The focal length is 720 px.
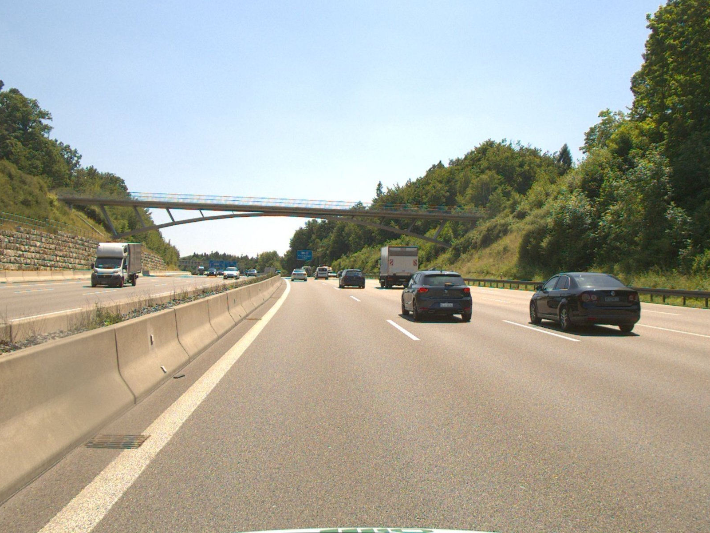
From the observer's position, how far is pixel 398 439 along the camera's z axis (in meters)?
6.46

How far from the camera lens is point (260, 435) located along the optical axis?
6498 mm

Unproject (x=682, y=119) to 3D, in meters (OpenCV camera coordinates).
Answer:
(24.63, -10.52, 54.46)

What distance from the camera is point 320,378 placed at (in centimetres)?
995

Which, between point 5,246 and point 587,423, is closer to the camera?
point 587,423

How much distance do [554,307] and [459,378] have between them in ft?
31.0

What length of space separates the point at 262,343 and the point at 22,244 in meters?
62.9

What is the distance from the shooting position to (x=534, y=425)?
7.11 m

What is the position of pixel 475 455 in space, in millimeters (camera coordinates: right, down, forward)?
(986, 1477, 5898)

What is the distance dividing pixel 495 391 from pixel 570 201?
186 feet

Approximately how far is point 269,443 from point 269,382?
328 cm

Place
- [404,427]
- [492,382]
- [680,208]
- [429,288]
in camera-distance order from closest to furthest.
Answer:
1. [404,427]
2. [492,382]
3. [429,288]
4. [680,208]

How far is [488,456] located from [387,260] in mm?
50324

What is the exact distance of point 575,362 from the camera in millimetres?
11982

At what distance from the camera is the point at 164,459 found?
5.75m

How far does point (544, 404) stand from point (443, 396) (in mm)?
1177

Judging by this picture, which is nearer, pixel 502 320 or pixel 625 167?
pixel 502 320

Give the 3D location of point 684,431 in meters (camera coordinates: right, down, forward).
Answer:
(3.15, 1.50, 6.92)

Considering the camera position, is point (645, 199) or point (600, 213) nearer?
point (645, 199)

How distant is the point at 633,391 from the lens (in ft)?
29.7

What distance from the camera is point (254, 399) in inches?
326

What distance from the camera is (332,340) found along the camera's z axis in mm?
15185

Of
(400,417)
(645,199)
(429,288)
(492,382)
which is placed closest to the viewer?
(400,417)
